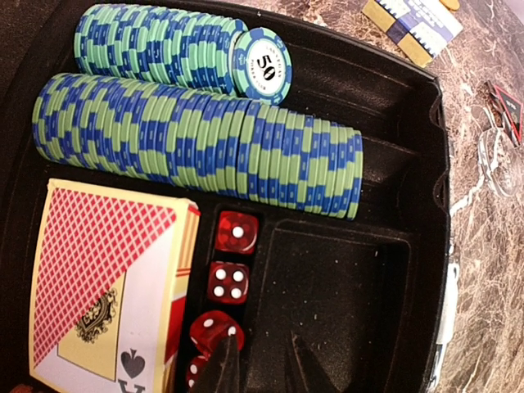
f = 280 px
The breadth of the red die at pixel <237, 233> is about 1.6 centimeters.
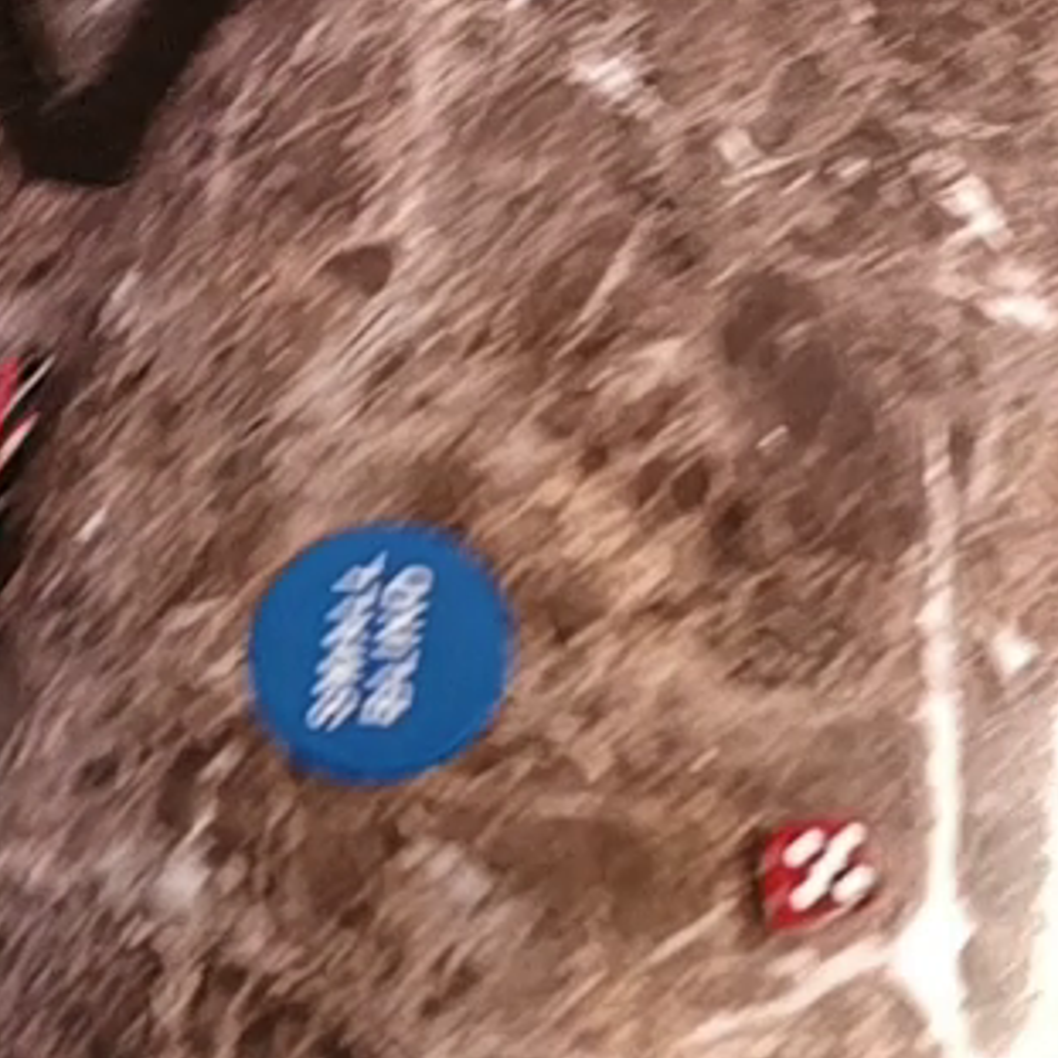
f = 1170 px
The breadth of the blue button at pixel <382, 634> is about 4.9 centimeters.
